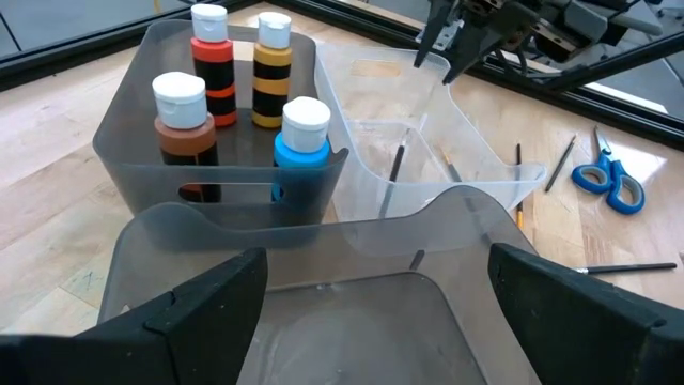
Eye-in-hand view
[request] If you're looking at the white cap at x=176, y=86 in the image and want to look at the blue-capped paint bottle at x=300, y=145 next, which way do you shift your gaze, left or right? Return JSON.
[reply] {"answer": "right"}
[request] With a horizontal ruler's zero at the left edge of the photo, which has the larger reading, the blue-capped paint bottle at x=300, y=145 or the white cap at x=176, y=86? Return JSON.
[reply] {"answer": "the blue-capped paint bottle"}
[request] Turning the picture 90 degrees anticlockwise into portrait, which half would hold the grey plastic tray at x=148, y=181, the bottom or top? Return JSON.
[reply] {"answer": "bottom"}
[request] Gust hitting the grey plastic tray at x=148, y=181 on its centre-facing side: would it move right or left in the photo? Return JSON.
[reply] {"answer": "left"}
